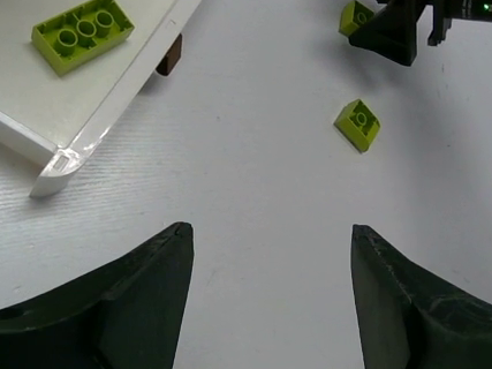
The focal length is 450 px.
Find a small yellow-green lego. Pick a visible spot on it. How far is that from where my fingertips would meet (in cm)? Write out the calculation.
Where the fingertips would meet: pixel (270, 234), depth: about 14.9 cm
Small yellow-green lego: pixel (357, 123), depth: about 47.9 cm
Forward = object depth - fingertip depth = 47.9 - 14.9 = 33.0 cm
Right of the fingertips: about 8.1 cm
Down from the fingertips: about -7.9 cm
Straight-line distance = sqrt(forward^2 + right^2 + down^2) = sqrt(33.0^2 + 8.1^2 + (-7.9)^2) = 34.9 cm
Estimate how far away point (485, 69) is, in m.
0.675
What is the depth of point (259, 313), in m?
0.397
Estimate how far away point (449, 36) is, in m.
0.636
